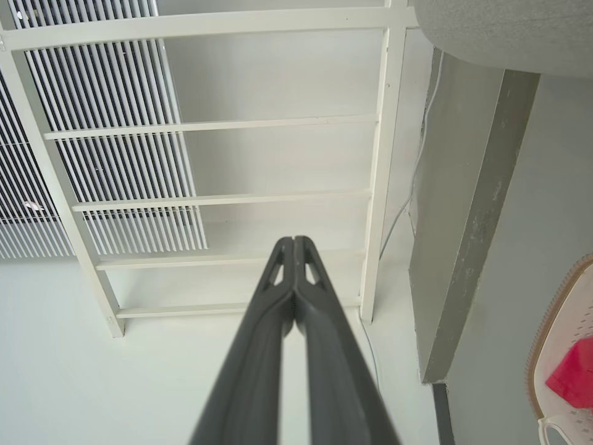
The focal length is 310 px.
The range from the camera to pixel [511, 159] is 636 millimeters.
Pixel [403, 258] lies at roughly 1097 millimeters from the camera.
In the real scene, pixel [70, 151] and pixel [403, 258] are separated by 1078 millimeters, point to point.
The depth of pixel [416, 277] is 1020 millimeters.
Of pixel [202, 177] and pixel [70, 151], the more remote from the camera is pixel [202, 177].
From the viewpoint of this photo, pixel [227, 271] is 1064 millimeters away.
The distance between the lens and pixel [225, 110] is 932 millimeters.
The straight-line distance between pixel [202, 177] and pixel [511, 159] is 865 millimeters.
